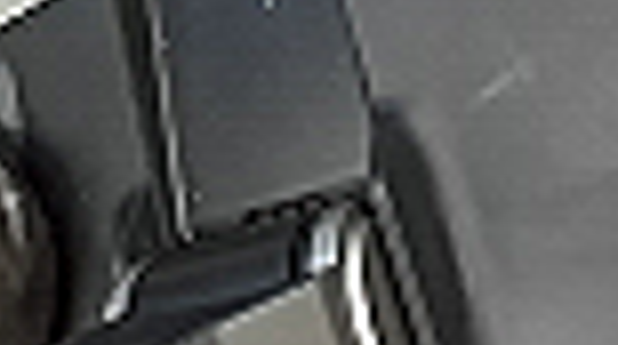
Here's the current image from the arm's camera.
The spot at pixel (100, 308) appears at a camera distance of 56.1 cm.
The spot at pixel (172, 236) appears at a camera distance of 54.5 cm.
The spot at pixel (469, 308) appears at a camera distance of 40.8 cm.
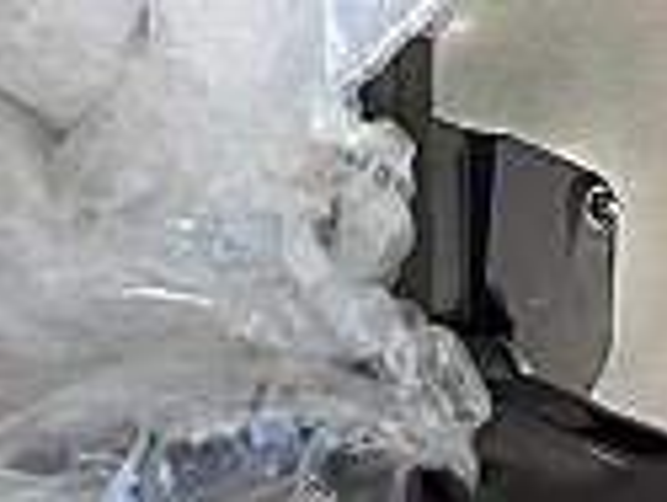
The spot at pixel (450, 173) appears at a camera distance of 56.9 cm.
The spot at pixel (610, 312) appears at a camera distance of 61.9 cm.
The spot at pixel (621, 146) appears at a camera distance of 101.0 cm.
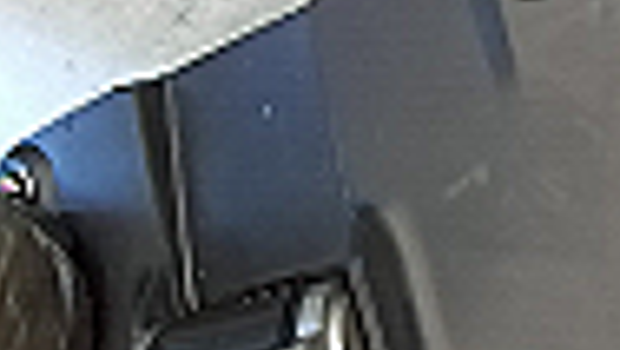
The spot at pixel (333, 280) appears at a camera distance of 41.7 cm.
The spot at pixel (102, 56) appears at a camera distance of 90.2 cm.
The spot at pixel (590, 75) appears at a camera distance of 41.4 cm.
